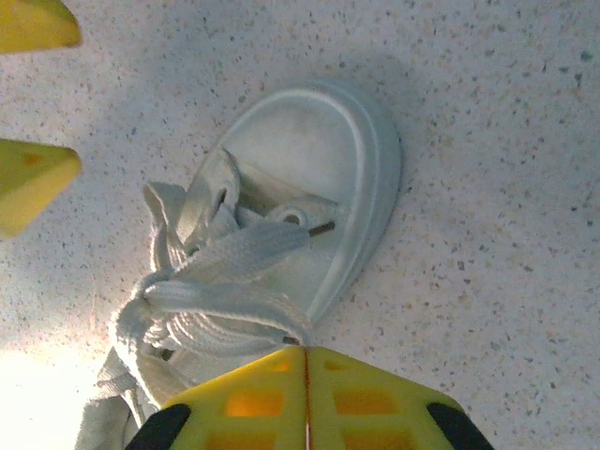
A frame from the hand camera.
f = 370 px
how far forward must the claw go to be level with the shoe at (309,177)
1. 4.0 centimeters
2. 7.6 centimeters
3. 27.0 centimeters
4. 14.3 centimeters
2. 7.6 centimeters
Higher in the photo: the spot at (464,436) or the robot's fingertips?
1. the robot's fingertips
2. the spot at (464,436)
1. the robot's fingertips
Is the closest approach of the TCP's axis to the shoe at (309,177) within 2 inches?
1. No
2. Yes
2. Yes
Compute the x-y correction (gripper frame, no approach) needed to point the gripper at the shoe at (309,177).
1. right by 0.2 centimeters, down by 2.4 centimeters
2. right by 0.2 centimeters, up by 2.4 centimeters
2. right by 0.2 centimeters, up by 2.4 centimeters
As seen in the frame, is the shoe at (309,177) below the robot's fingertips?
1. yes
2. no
2. no
